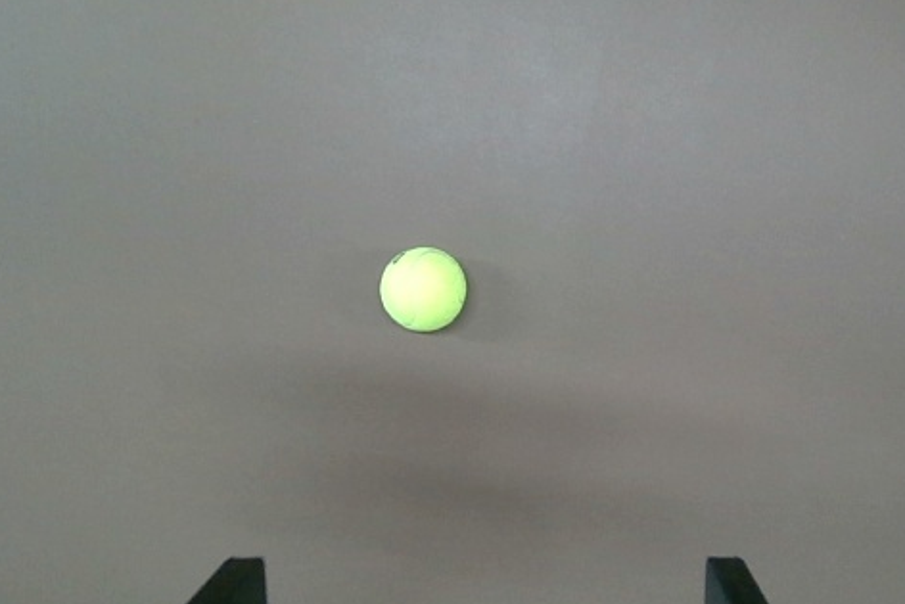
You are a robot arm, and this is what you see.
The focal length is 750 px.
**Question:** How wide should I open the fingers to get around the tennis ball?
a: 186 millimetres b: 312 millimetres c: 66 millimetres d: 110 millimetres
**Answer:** c

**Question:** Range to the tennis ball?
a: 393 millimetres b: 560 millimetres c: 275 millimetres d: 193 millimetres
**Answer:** b

